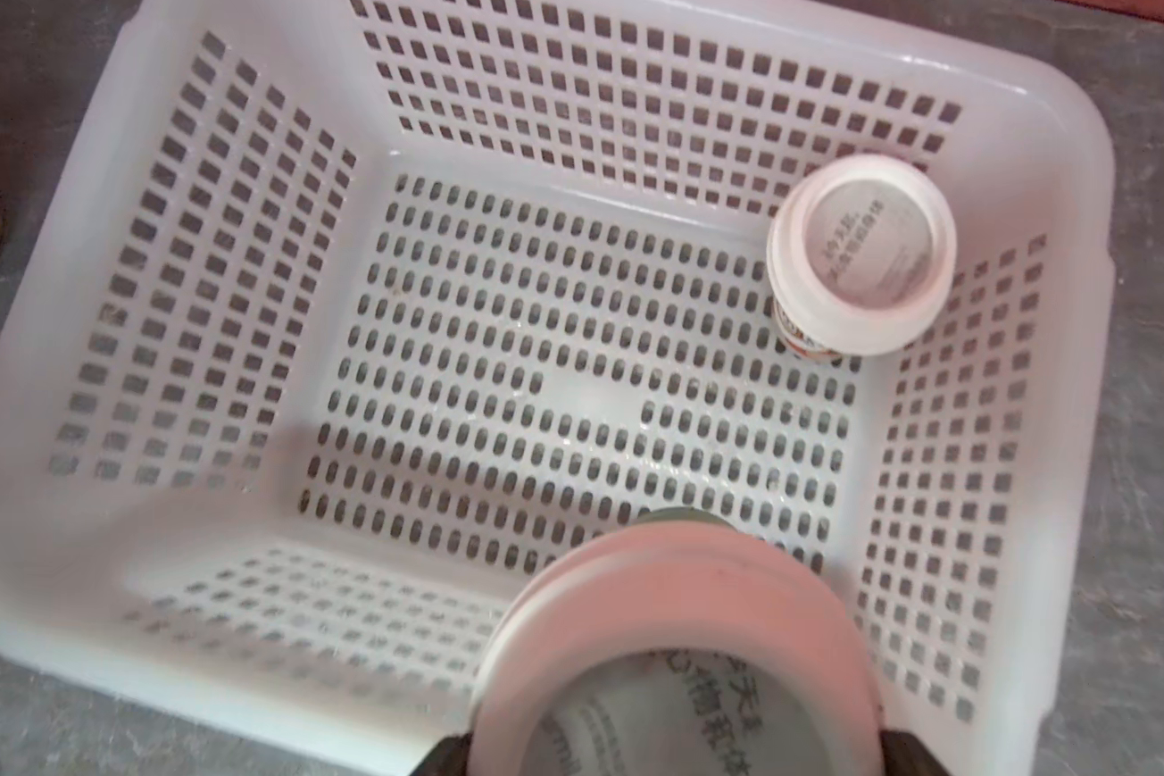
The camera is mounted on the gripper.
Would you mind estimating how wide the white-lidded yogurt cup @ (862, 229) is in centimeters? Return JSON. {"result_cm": 6.9}
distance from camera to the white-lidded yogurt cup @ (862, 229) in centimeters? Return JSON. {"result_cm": 23.0}
